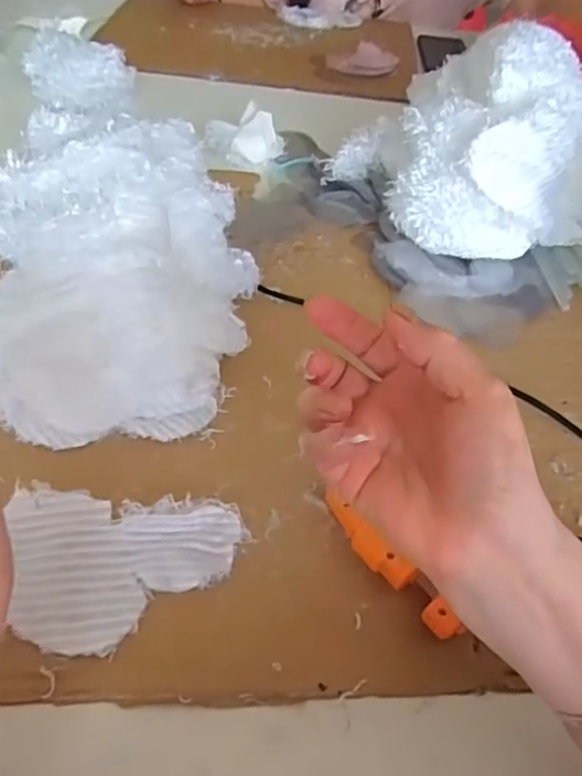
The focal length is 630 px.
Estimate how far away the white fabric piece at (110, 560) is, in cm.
36.3
